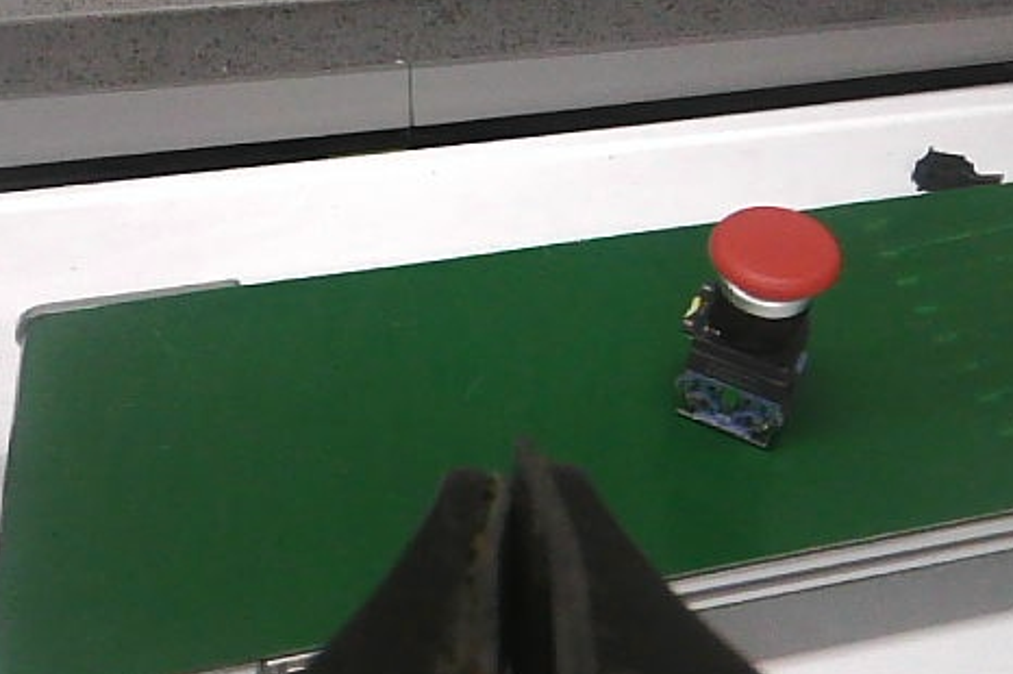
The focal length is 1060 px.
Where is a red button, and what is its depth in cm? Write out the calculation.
Position in the image: (772, 253)
Opposite edges: (711, 254), (840, 254)
Size in pixels = 840 − 711 = 129 px
Actual size ≈ 3.8 cm
Depth = focal length × actual size ÷ size in pixels = 1060 × 3.8 ÷ 129 = 31.2 cm
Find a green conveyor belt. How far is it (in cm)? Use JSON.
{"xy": [231, 455], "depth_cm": 34.7}
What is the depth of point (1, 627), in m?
0.30
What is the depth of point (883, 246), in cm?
42.0
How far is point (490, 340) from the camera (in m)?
0.38
